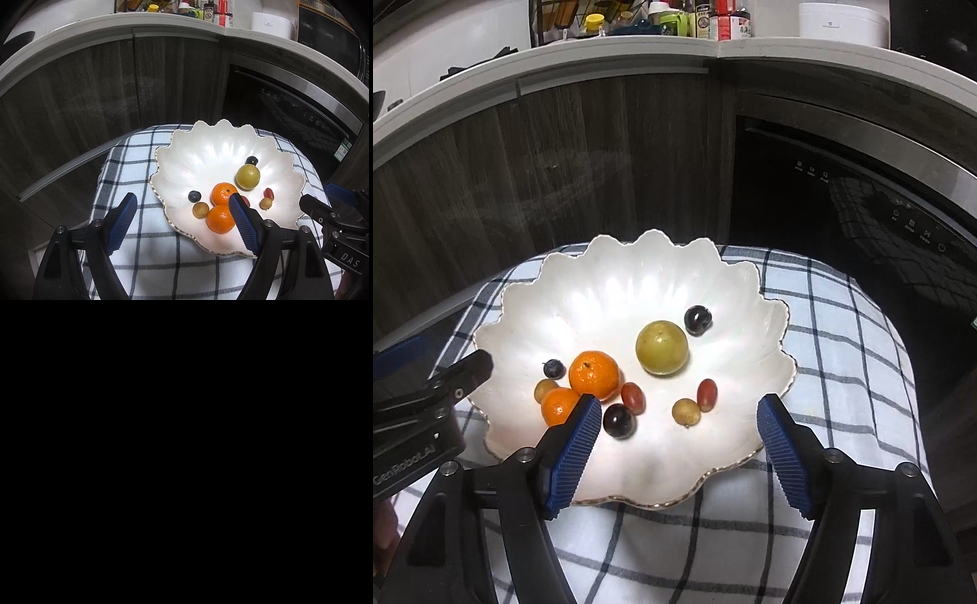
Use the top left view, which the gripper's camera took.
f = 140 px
Q: What is the depth value of the green round fruit at pixel x=248, y=177?
a) 135 mm
b) 407 mm
c) 234 mm
A: c
Q: Depth order question: does point x=69, y=217 come after the white scalloped bowl at pixel x=214, y=147 going away from the camera?
a) No
b) Yes
A: b
Q: Roughly how far is the green round fruit at pixel x=248, y=177 from the white scalloped bowl at pixel x=214, y=147 in the actual scene?
a) 66 mm
b) 109 mm
c) 178 mm
A: b
Q: Any idea how far the blueberry at pixel x=194, y=196 is from the checked cloth at pixel x=138, y=161?
a) 64 mm
b) 148 mm
c) 42 mm
d) 97 mm
A: b
Q: How far away from the viewer does the blueberry at pixel x=194, y=196 sit?
a) 231 mm
b) 132 mm
c) 75 mm
A: a
Q: Nearer to camera: point x=278, y=97, or the checked cloth at pixel x=138, y=161?
a) the checked cloth at pixel x=138, y=161
b) point x=278, y=97
A: a
Q: Check whether point x=106, y=59 lies at a greater depth than point x=157, y=244.
a) No
b) Yes
A: b
Q: How far is point x=88, y=203 from where the picture was taken?
a) 1000 mm
b) 697 mm
c) 485 mm
A: c
